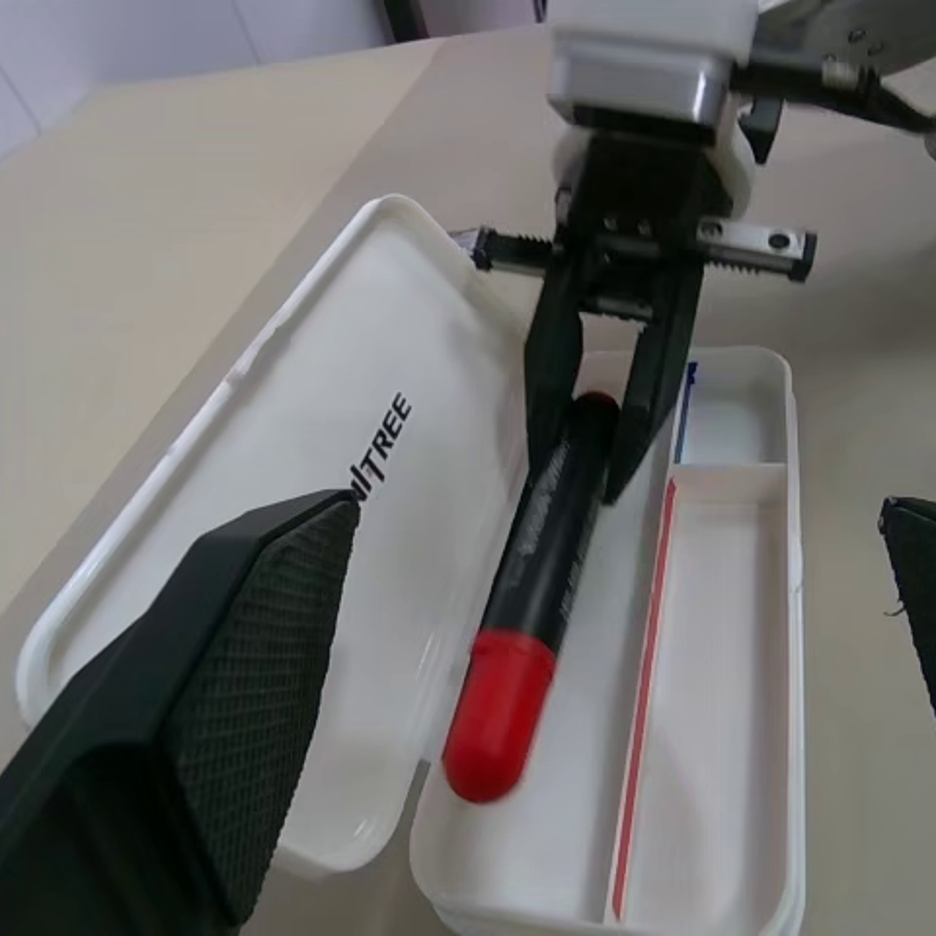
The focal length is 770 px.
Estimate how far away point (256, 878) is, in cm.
7.0
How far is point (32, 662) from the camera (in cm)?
13.7
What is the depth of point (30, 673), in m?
0.136
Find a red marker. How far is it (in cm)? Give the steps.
Position in the image: (517, 644)
Edges: (494, 586), (571, 607)
Size in pixels = √((571 - 494)² + (607 - 586)²) = 80 px
True size ≈ 1.9 cm
Depth = focal length · true size / size in pixels = 770 · 1.9 / 80 = 18.3 cm
